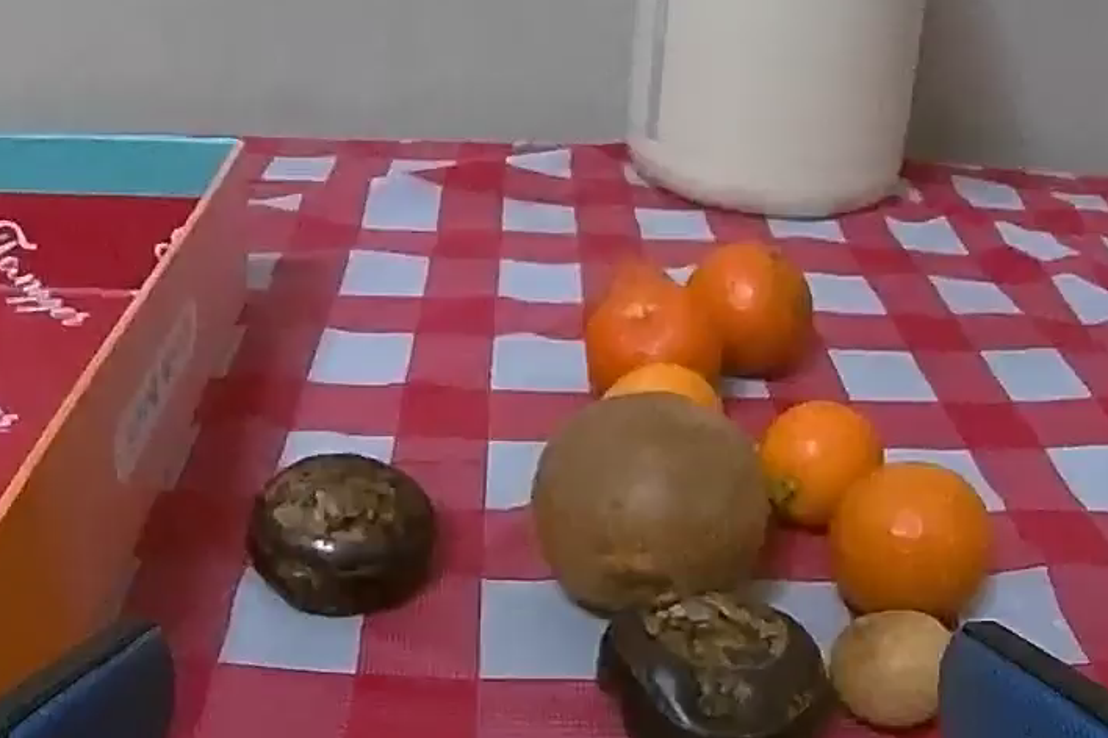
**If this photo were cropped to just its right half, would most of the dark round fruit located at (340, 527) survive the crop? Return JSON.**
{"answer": "no"}

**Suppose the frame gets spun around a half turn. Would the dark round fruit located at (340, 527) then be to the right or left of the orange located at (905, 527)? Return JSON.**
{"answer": "right"}

